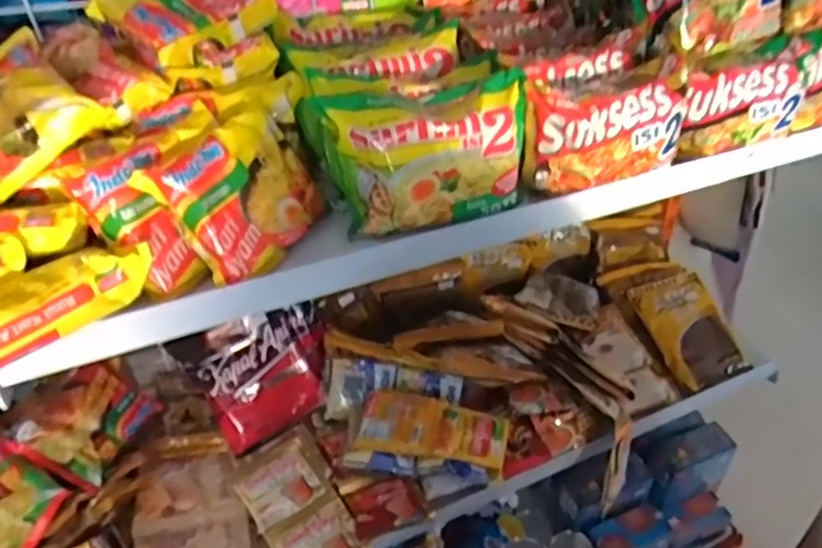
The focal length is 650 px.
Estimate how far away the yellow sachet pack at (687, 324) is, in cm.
95.3
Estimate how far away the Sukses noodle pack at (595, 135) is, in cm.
55.5
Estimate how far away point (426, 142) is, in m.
0.490
